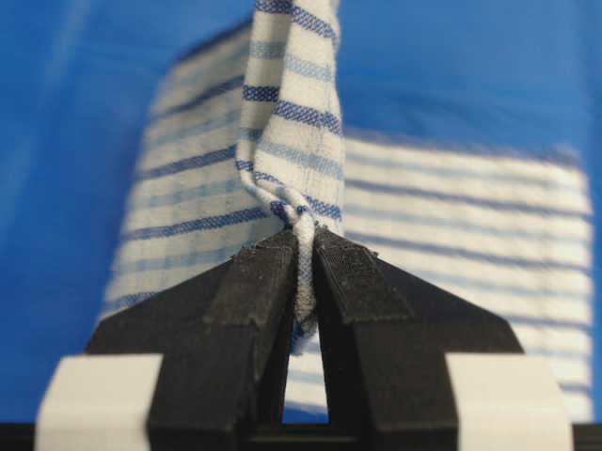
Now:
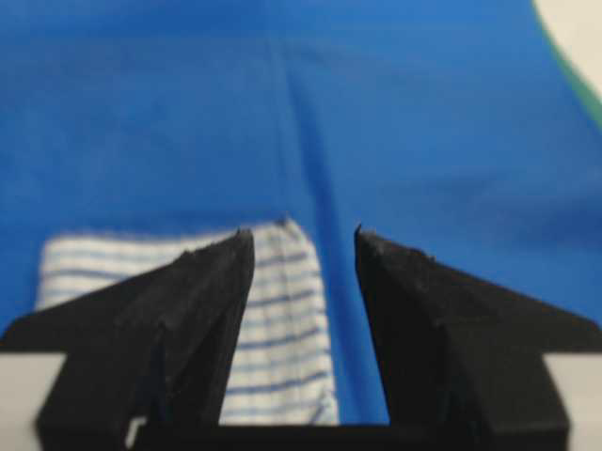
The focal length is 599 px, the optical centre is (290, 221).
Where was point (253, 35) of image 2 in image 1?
out of view
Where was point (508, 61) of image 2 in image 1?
out of view
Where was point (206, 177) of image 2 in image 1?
[446, 65]
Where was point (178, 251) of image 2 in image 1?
[402, 163]
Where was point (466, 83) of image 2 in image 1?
out of view
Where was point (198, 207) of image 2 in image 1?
[430, 105]
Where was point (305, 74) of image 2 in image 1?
out of view
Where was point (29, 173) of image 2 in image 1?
[214, 17]
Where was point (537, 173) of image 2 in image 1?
out of view
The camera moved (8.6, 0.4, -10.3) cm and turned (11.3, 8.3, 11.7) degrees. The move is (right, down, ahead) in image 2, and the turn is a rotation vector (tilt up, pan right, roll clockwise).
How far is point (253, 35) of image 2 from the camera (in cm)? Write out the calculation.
Same point in image 1: out of view, so can't triangulate
Estimated depth ~ 52.8 cm
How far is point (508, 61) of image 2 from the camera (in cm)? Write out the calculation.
Same point in image 1: out of view, so can't triangulate
Estimated depth ~ 51.9 cm
